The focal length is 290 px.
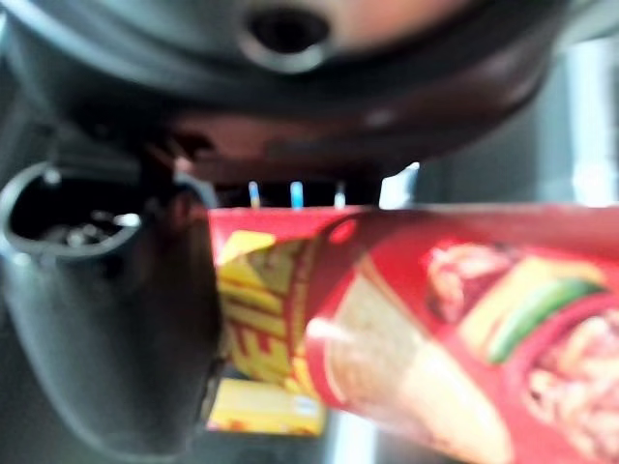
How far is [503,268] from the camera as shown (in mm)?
61

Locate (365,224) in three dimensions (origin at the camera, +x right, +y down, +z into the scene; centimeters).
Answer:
(1.5, -0.5, 7.5)

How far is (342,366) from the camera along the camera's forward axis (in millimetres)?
71

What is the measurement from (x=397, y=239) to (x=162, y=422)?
0.249 feet

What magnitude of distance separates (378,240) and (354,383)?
0.116ft

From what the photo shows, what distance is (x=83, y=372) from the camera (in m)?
0.063

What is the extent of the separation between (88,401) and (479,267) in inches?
3.74

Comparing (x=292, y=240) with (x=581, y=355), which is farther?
(x=292, y=240)

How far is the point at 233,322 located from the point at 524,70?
0.275ft

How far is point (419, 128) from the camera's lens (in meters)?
0.057

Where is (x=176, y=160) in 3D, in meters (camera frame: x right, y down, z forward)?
(-0.028, -0.018, 0.062)

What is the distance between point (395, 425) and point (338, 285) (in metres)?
0.038

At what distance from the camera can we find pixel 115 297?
0.055 meters

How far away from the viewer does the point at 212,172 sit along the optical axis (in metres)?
0.068

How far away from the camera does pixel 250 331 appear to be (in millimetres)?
80

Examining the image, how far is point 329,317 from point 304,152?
0.130ft

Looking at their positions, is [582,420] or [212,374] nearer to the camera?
[582,420]

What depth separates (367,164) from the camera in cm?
6.8

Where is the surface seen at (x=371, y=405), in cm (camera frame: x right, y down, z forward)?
(1.6, 4.1, 7.2)

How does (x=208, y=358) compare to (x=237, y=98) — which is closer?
(x=237, y=98)

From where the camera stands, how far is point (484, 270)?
0.062 m
